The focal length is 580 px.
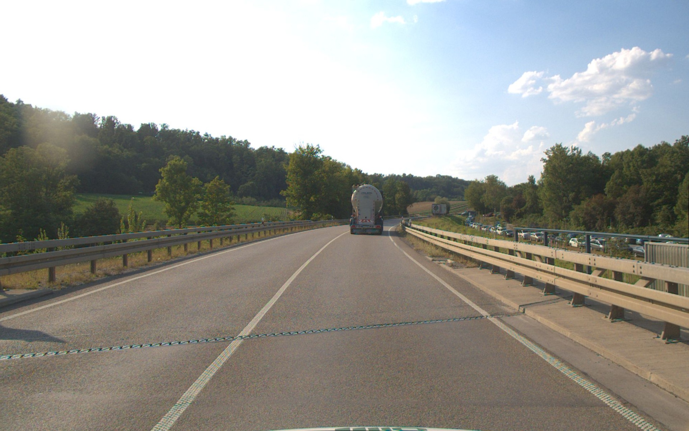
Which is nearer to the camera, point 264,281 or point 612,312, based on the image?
point 612,312

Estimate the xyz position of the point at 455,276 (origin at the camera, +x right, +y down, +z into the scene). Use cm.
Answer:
(275, 159, 1502)

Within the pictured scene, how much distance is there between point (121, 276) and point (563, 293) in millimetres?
10194

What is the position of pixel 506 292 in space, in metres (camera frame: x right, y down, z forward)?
(3.05, 1.48, 11.27)

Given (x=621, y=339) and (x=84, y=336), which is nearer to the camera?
(x=621, y=339)

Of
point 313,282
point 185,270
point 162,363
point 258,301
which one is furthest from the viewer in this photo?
point 185,270

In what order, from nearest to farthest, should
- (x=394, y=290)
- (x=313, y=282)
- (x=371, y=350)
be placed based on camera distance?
(x=371, y=350) → (x=394, y=290) → (x=313, y=282)

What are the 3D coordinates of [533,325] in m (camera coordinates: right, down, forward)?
(2.66, 1.57, 8.41)

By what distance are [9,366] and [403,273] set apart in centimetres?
1087

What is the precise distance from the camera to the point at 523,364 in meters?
6.25

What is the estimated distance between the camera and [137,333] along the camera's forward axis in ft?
25.0

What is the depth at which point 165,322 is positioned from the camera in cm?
844

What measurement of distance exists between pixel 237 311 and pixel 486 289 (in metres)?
5.59

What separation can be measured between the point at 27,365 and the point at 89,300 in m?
4.85

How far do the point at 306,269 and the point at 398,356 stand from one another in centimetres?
975

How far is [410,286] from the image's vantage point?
12.9m

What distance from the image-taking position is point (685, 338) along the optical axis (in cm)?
661

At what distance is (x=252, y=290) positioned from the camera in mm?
11871

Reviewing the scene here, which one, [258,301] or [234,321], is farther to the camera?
[258,301]

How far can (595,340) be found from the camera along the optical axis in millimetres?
6975

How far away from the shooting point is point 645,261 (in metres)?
7.28

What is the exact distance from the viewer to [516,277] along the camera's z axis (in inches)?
522

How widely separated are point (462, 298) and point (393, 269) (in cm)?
585
